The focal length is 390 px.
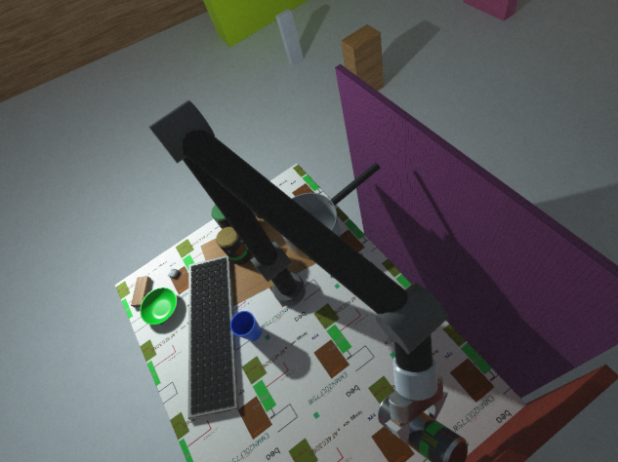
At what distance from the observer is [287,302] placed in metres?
1.052

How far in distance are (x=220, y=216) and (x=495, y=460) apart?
2.873ft

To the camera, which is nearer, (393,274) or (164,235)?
(393,274)

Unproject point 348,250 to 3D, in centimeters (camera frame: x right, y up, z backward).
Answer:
(5.5, -2.8, -54.9)

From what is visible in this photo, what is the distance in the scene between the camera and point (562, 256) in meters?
0.803

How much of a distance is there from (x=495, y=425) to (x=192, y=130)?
2.778ft

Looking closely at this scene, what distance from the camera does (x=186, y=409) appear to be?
995mm

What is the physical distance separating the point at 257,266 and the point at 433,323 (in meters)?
0.474

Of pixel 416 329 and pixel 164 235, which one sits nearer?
pixel 416 329

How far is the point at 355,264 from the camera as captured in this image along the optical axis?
0.541 meters

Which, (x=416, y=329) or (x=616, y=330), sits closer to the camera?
(x=416, y=329)

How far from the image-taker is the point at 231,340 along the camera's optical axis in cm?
104.7

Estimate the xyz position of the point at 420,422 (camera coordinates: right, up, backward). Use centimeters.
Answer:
(16.5, -28.4, -58.3)

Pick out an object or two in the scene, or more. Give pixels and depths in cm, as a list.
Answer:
- bowl (158, 305): 116.0 cm
- cup (245, 325): 105.3 cm
- keyboard (211, 339): 105.7 cm
- can (431, 438): 55.8 cm

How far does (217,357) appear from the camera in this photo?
1.032 meters

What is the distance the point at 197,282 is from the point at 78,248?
5.962ft

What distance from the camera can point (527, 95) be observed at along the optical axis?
2420 millimetres

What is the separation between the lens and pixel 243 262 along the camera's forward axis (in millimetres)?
1164
